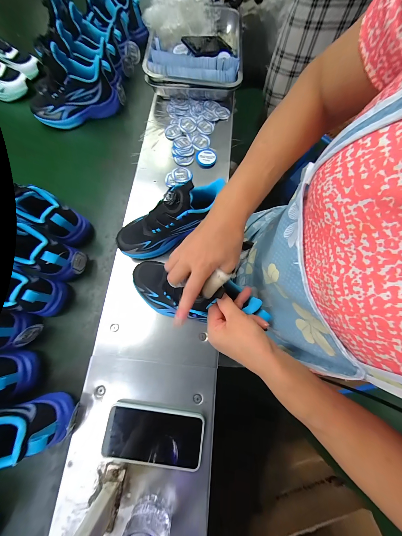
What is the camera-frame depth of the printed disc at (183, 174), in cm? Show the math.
Opposite edges: (171, 175), (192, 175)
Actual size across the view ~ 5.2 cm
Size in the image = 192 - 171 = 21 px
Focal length ~ 190 px
Depth = focal length * actual size / size in the image = 190 * 5.2 / 21 = 47.0 cm
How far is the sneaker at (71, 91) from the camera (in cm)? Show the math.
Opposite edges: (36, 86), (116, 113)
Actual size across the view ~ 22.6 cm
Size in the image = sqrt((116 - 36)**2 + (113 - 86)**2) = 84 px
Depth = focal length * actual size / size in the image = 190 * 22.6 / 84 = 51.1 cm
